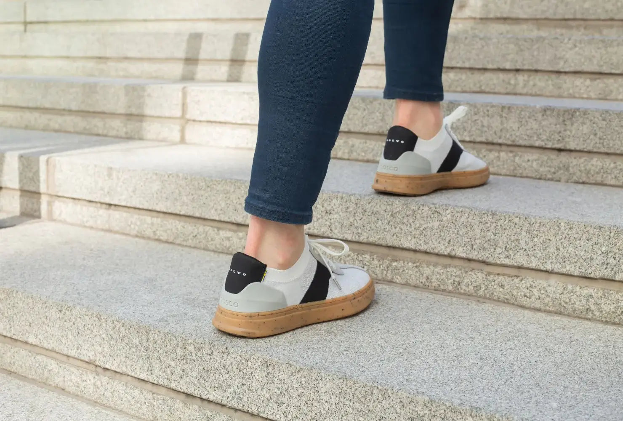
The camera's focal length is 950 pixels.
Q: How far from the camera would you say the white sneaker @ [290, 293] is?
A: roughly 1.45 metres
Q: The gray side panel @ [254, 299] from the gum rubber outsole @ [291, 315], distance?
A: roughly 0.08 metres
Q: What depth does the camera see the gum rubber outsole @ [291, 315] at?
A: roughly 1.46 metres
